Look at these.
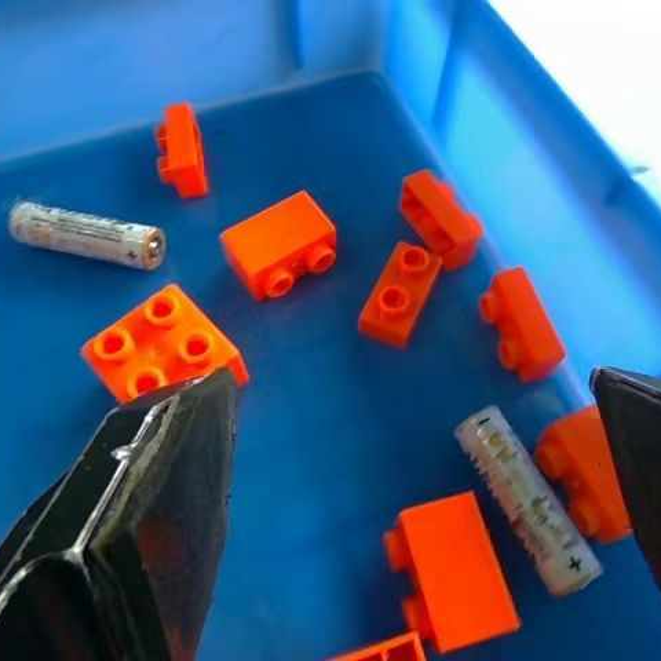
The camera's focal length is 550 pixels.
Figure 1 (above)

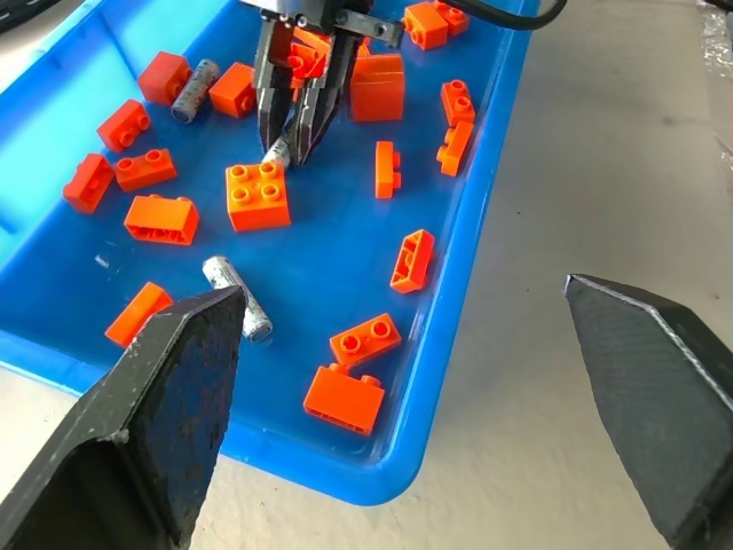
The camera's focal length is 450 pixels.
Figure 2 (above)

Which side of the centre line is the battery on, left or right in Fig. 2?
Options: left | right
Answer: left
